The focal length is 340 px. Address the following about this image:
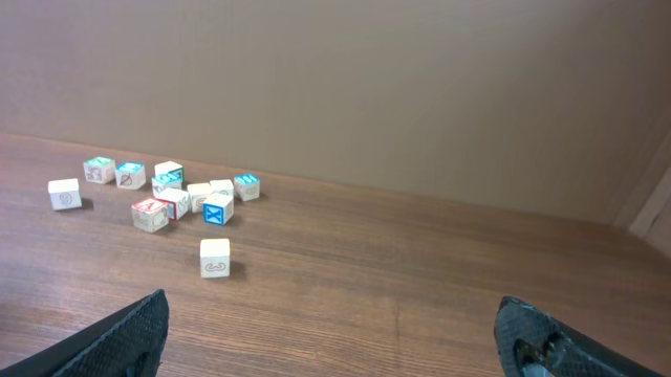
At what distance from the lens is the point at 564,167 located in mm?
604

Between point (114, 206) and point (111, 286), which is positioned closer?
point (111, 286)

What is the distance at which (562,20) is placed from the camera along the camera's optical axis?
0.509 m

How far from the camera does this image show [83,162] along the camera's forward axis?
1.873 ft

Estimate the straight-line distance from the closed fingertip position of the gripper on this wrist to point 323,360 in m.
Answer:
0.231

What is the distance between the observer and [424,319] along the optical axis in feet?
1.166

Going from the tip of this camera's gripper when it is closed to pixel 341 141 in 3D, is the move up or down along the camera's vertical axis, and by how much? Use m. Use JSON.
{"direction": "up", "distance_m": 0.117}

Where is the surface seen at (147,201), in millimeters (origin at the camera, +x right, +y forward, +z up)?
(-237, 433, -18)

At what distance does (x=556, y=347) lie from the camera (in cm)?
7.0

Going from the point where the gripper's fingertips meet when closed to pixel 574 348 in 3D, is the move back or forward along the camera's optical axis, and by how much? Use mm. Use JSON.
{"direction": "back", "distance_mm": 29}

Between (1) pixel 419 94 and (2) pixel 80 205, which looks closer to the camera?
(2) pixel 80 205

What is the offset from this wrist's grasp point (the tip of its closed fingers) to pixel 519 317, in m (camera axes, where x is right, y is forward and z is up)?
(0.046, -0.011, 0.003)

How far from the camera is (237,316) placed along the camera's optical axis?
325mm

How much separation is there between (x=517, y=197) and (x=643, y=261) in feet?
0.668

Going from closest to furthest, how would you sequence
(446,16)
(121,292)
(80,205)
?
(121,292), (80,205), (446,16)

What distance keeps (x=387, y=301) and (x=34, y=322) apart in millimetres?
328

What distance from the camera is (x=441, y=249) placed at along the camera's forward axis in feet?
1.586

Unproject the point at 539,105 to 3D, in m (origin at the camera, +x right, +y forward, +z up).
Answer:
(0.346, 0.563, 0.138)

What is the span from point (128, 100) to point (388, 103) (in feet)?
1.515

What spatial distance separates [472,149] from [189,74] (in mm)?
510

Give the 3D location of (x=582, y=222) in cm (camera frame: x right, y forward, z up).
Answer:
(47.4, 63.8, -6.6)

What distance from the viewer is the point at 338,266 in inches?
16.42

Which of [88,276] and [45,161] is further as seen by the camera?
[45,161]

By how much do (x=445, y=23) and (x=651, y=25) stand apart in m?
0.303

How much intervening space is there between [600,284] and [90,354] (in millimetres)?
581

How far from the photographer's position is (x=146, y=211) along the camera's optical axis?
1.368ft

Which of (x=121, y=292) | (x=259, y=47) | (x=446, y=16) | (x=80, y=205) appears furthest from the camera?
(x=259, y=47)
